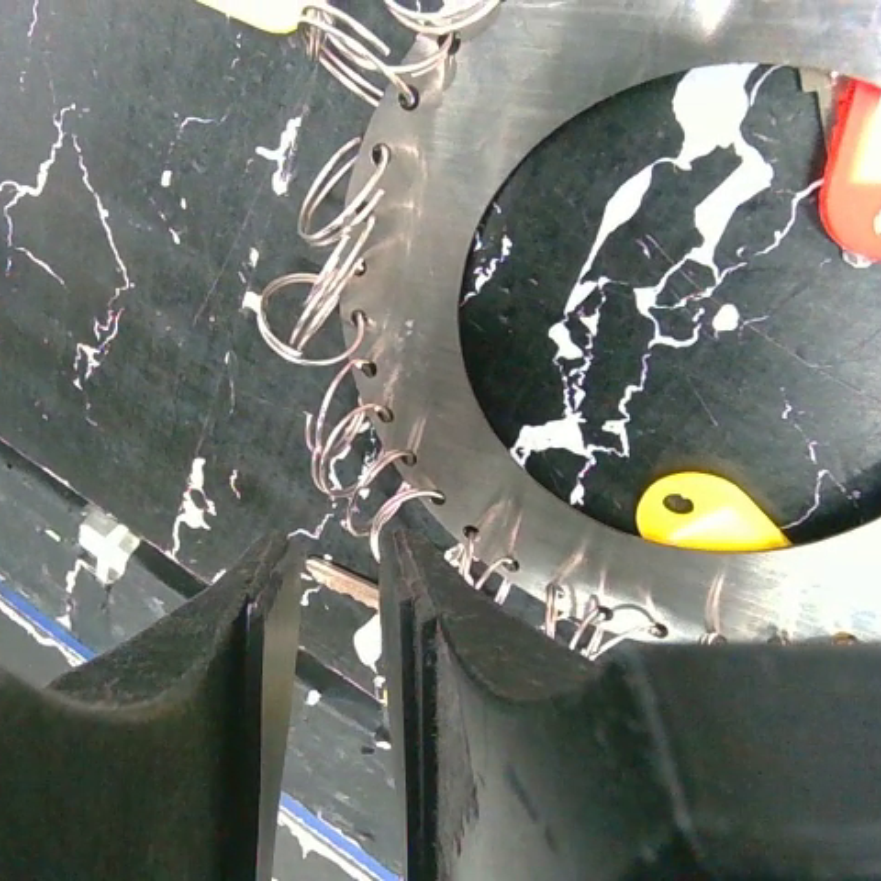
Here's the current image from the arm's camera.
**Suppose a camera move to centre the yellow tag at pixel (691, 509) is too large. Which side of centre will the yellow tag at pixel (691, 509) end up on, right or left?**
Left.

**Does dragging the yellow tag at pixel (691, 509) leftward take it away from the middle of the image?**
No.

